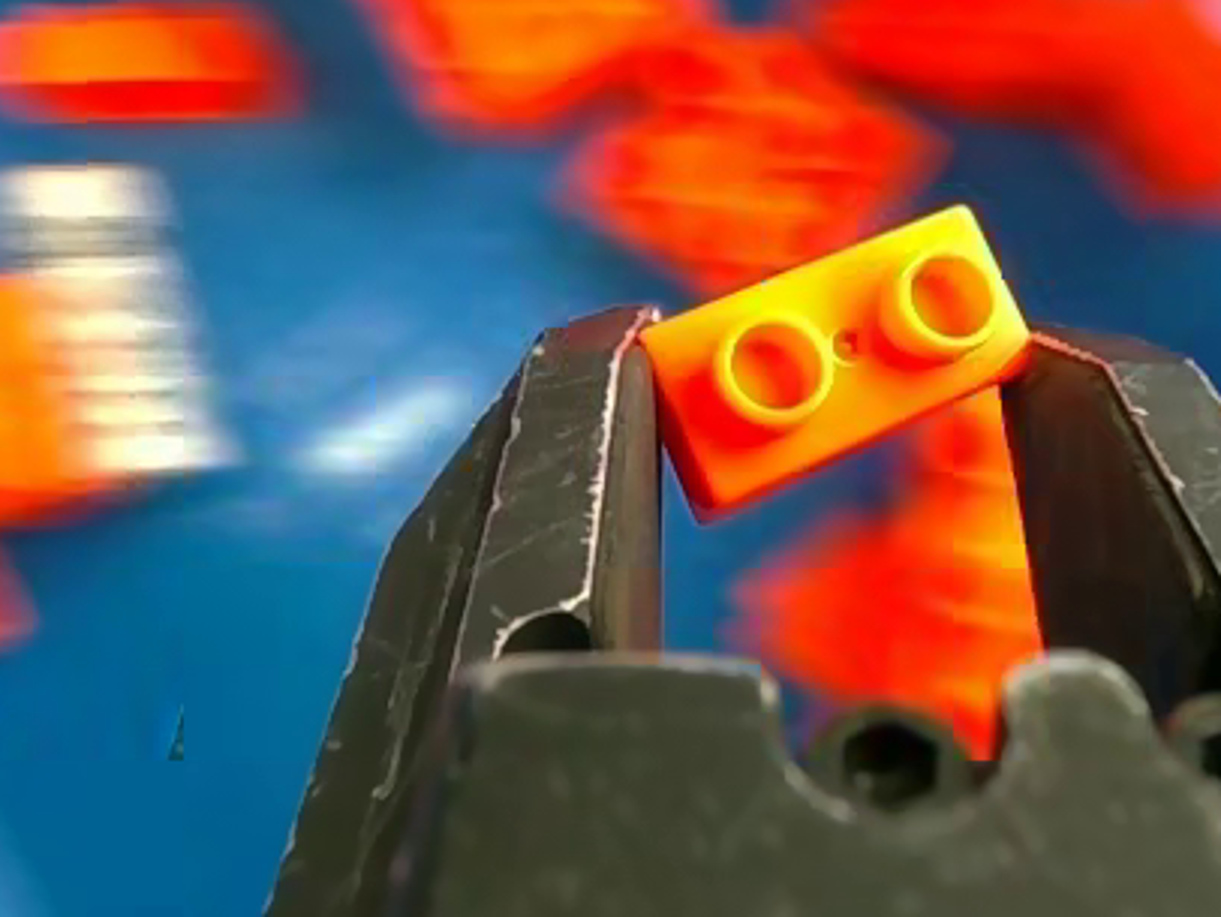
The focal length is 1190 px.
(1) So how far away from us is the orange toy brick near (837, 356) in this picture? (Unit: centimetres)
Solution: Close to 10.0 cm.
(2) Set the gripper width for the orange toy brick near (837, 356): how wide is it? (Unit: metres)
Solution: 0.016 m
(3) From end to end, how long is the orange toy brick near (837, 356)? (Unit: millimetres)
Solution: Estimated 30 mm.
